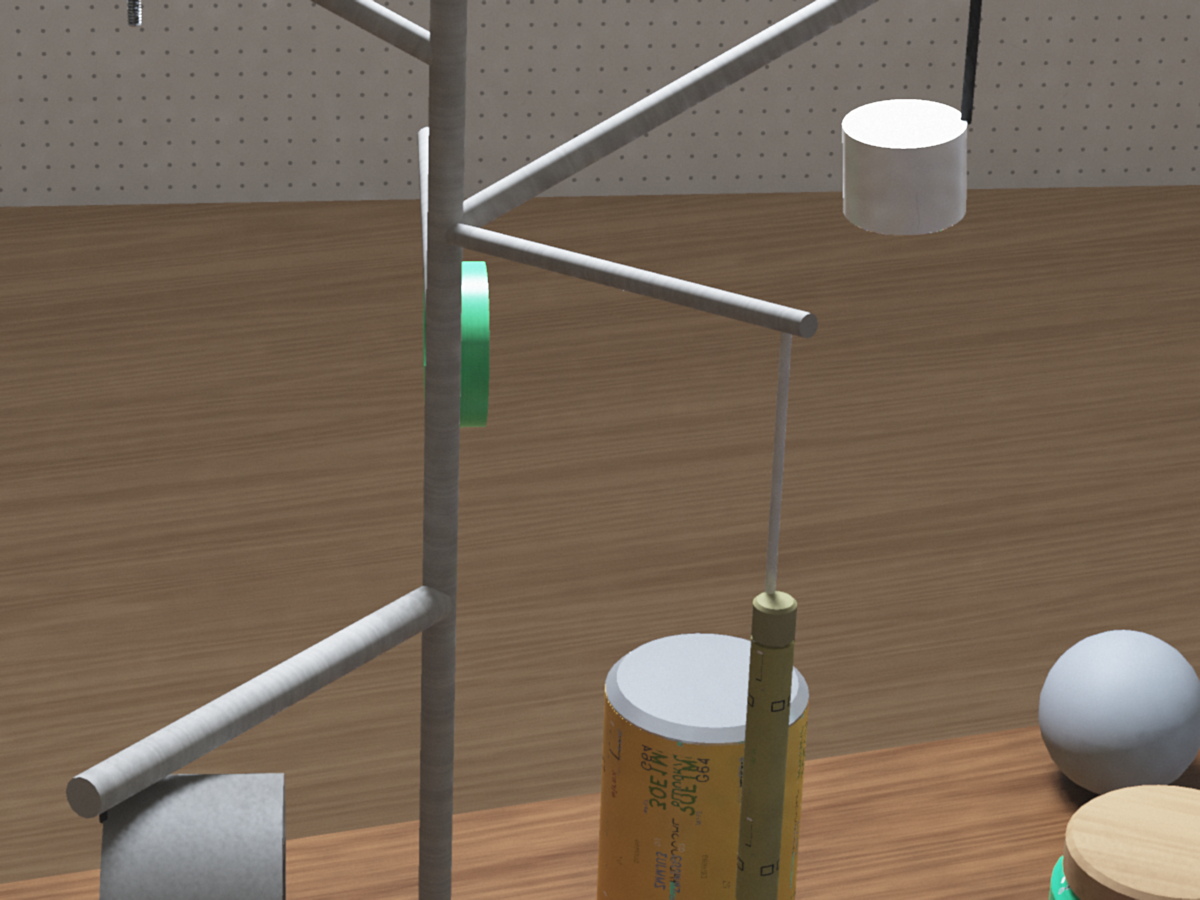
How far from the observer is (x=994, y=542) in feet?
10.38

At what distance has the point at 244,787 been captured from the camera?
99.1cm

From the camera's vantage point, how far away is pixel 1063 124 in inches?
151.40

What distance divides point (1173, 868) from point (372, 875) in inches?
14.31

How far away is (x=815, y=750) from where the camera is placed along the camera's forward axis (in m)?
2.85

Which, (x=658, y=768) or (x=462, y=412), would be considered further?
(x=658, y=768)

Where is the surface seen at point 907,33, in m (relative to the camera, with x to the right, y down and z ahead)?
(0.321, -0.435, 3.775)

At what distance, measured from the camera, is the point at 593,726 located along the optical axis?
2871mm

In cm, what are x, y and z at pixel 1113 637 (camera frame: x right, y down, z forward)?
(20.4, 7.4, 143.6)

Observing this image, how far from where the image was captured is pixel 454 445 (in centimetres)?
107.4

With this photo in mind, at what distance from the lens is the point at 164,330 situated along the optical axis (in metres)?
3.49

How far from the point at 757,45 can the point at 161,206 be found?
9.011ft

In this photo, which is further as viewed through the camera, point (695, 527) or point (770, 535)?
point (695, 527)

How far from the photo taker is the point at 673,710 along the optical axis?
1.29 m

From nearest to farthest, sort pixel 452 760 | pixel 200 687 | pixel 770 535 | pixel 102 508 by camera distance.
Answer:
pixel 770 535
pixel 452 760
pixel 200 687
pixel 102 508

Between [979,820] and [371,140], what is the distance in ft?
7.87

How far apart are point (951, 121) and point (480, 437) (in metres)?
2.23
